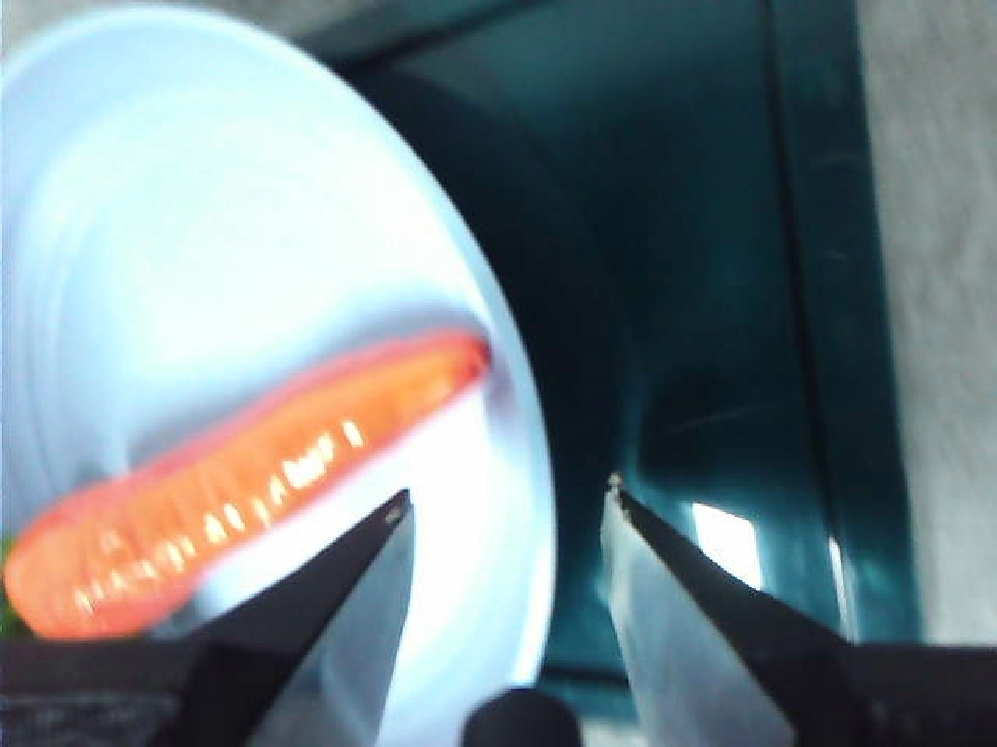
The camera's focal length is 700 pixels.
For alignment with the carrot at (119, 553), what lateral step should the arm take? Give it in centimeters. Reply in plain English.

The left/right displacement of the carrot at (119, 553) relative to the tool tip is 9.4cm to the left.

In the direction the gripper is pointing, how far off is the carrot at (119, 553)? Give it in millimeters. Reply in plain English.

Measured along the approach axis, the fingertips are short of the carrot at (119, 553) by 37mm.

